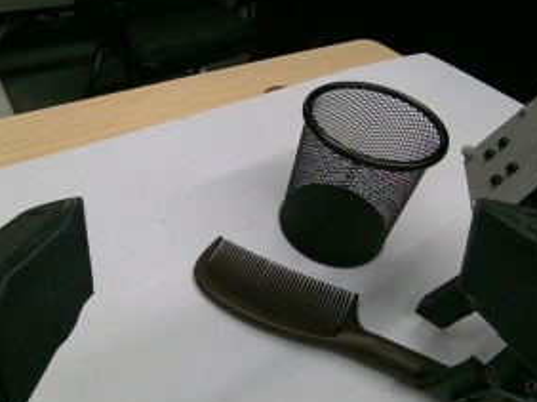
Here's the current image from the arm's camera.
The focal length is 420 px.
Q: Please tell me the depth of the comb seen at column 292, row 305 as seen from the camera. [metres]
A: The depth is 0.263m.
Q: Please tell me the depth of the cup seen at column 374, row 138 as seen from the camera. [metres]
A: The depth is 0.300m.
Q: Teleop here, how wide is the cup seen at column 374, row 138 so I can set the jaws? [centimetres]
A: About 7.5cm.
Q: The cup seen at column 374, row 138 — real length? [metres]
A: It's 0.125m long.
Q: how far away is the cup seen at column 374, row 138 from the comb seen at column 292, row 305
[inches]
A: It's about 5.3in.
